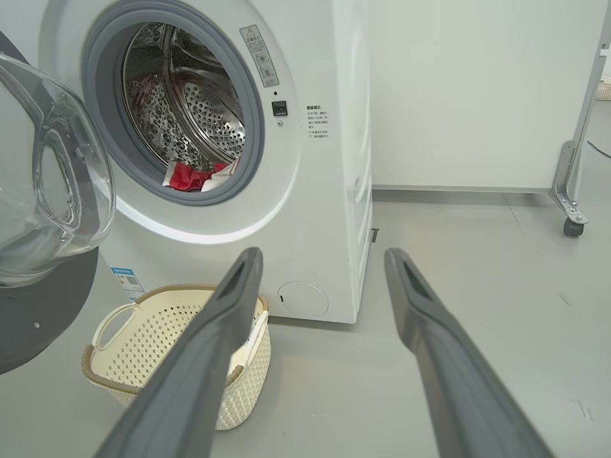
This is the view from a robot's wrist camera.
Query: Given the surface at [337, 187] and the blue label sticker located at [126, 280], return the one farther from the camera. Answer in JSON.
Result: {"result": "blue label sticker located at [126, 280]"}
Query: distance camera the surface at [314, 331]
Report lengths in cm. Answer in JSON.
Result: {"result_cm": 68.7}
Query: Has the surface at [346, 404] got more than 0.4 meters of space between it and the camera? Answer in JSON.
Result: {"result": true}
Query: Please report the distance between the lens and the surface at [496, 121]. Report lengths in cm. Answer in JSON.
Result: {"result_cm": 91.8}
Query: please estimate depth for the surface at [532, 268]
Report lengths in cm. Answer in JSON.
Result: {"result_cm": 79.0}
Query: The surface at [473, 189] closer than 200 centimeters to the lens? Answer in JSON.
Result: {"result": true}
